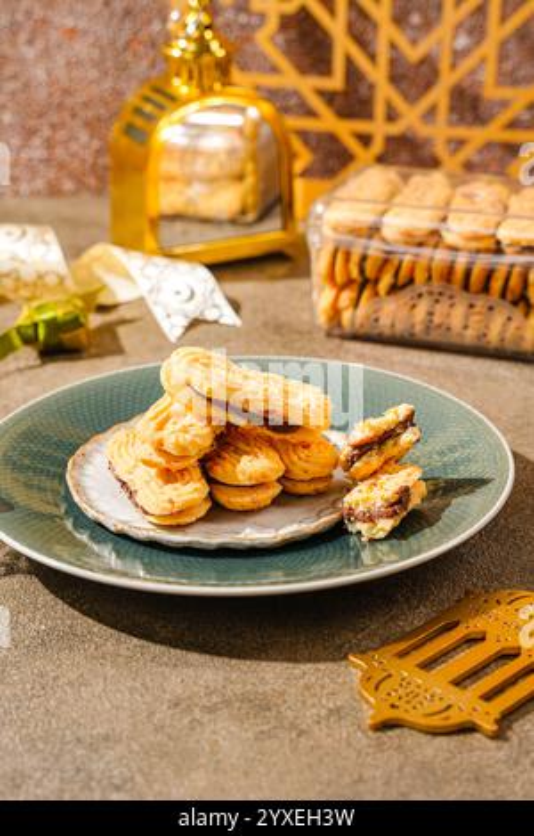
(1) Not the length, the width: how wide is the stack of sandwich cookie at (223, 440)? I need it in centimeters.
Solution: 8.9 centimeters
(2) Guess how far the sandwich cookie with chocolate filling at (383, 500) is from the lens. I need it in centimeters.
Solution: 73.3 centimeters
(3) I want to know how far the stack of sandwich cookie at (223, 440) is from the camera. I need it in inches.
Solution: 29.4 inches
